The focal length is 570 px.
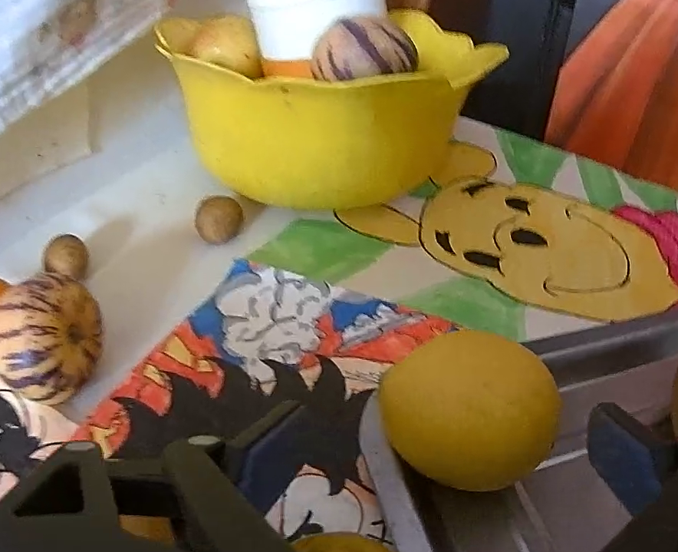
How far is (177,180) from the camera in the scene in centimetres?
37.3

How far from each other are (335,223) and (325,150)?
6.2cm

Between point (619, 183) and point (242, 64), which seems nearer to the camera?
point (242, 64)

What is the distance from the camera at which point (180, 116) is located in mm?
417

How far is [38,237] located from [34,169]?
42mm

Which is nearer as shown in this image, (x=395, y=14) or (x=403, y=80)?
(x=403, y=80)

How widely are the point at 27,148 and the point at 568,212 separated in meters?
0.360

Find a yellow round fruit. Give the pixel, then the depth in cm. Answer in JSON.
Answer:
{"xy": [471, 409], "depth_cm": 17.4}

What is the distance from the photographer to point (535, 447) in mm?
174

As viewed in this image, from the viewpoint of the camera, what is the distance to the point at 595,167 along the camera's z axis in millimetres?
418

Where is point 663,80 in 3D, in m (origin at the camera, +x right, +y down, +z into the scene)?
(0.367, -0.230, 0.552)

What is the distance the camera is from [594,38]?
0.566m

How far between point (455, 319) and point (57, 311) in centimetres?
17.9

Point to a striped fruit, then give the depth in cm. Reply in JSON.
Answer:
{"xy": [47, 335], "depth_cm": 19.5}

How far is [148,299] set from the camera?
0.906 ft

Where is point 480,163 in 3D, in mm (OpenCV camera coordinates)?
(106, -86, 418)

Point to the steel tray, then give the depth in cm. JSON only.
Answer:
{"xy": [604, 348], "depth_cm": 23.6}

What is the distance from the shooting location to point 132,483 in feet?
0.309

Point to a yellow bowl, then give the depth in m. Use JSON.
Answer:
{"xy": [321, 140], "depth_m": 0.288}

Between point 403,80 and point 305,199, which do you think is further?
point 305,199

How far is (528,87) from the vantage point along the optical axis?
24.96 inches
